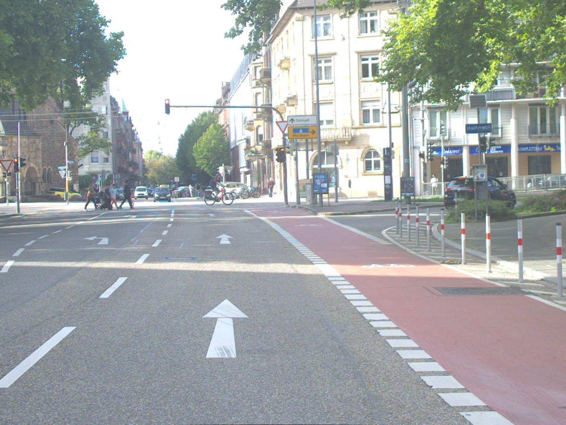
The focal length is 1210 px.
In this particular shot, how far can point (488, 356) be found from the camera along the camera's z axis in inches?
410

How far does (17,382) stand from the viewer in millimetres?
8875

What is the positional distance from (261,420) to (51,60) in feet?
165

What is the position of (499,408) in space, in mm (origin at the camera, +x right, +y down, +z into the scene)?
(1434, 1287, 8048)

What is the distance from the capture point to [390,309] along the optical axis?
14.2 meters

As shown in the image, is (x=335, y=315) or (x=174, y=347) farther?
(x=335, y=315)

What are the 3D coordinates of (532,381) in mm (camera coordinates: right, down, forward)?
(1865, 1253, 9095)

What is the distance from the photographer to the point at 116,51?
64844 millimetres

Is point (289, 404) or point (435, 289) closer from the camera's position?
point (289, 404)

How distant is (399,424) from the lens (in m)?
7.58

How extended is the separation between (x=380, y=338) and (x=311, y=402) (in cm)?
348

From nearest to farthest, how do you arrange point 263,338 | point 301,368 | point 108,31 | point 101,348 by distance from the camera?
point 301,368 < point 101,348 < point 263,338 < point 108,31

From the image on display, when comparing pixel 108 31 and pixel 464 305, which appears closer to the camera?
pixel 464 305

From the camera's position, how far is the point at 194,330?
1217cm

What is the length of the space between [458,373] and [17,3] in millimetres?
44591

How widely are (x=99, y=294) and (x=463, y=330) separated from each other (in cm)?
553

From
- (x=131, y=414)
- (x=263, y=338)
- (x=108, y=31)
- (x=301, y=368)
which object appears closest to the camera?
(x=131, y=414)

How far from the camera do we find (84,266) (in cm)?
2062

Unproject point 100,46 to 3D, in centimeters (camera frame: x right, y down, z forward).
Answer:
(-962, -866, 6378)

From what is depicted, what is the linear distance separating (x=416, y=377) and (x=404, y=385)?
298 millimetres

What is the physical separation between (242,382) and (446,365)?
75.5 inches

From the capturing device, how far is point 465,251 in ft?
83.5

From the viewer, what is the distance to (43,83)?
6113cm
